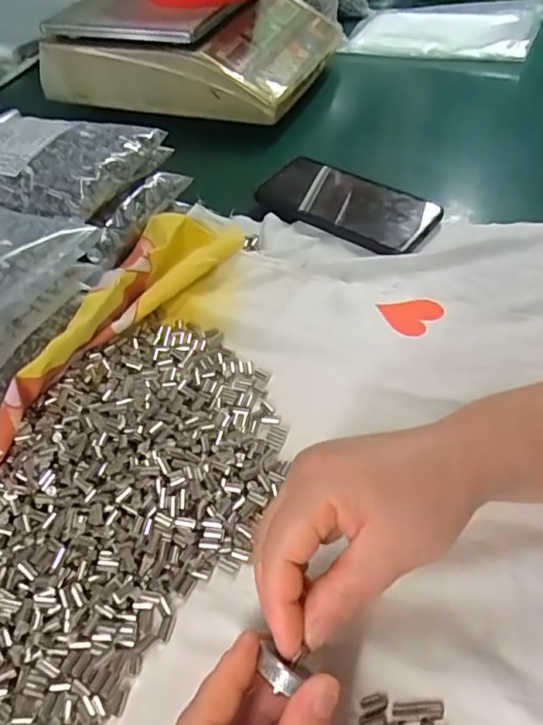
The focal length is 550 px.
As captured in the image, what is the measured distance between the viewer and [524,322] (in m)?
0.403

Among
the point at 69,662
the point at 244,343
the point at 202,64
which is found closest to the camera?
the point at 69,662

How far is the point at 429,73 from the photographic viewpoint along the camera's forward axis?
0.745m

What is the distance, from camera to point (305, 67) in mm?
658

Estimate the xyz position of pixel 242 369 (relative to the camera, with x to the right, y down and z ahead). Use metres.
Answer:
(-0.021, 0.005, 0.386)

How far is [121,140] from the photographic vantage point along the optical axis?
43.1 centimetres

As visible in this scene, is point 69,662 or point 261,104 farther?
point 261,104

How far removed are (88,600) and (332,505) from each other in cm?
14.4

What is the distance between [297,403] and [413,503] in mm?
139

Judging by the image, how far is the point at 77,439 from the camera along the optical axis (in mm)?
327

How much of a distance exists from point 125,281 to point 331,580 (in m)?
0.260

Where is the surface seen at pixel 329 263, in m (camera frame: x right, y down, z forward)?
(0.048, -0.082, 0.453)

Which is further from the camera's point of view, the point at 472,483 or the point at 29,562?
the point at 29,562

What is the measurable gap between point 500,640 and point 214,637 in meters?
0.136

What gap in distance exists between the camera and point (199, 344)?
0.406m

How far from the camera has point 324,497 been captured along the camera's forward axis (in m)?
0.226

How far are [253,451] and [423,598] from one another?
0.122 metres

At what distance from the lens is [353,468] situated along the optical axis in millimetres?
234

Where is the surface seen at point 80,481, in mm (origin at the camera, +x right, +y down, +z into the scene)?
(-109, 67, 305)

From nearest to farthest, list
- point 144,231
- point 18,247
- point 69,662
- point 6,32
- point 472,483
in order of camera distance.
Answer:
point 472,483, point 69,662, point 18,247, point 144,231, point 6,32

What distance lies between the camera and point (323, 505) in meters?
0.226

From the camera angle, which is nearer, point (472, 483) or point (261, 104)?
point (472, 483)

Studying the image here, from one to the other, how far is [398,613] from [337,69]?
737mm
